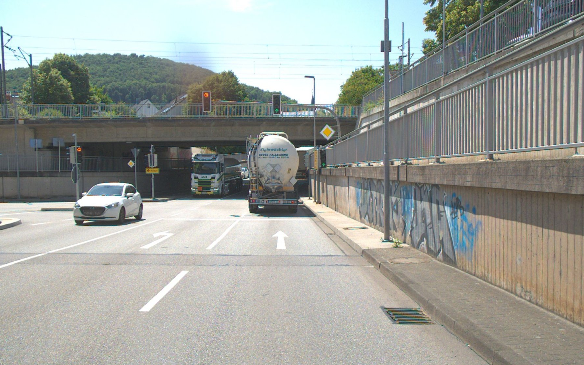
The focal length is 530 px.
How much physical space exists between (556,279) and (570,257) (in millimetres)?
373

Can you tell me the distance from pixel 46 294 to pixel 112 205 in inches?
487

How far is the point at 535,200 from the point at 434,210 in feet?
12.7

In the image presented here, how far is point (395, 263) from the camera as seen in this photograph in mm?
9530

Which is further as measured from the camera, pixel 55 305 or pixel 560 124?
pixel 55 305

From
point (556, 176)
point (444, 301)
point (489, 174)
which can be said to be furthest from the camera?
point (489, 174)

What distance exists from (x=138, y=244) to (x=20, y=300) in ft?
20.9

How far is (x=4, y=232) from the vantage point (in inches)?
637

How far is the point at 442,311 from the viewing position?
6.03 meters

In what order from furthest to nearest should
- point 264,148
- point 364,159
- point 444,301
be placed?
point 264,148 → point 364,159 → point 444,301

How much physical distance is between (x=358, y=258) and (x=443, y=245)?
84.6 inches

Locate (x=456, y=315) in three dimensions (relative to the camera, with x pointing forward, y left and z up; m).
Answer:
(5.74, -1.78, -1.37)

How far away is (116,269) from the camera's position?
30.9 feet

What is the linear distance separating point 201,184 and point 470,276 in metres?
38.4

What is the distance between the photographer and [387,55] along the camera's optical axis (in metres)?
12.3

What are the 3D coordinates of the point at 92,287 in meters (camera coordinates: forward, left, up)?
(7.87, 2.98, -1.50)

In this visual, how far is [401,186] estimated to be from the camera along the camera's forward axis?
41.0ft

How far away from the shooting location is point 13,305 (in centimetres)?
670

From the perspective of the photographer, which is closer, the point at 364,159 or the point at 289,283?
the point at 289,283

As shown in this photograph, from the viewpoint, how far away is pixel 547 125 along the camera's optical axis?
591 centimetres

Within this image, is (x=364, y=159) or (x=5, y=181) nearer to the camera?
(x=364, y=159)

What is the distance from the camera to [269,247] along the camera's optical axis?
1273 centimetres

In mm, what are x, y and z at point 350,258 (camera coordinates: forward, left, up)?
(11090, -1233, -1517)
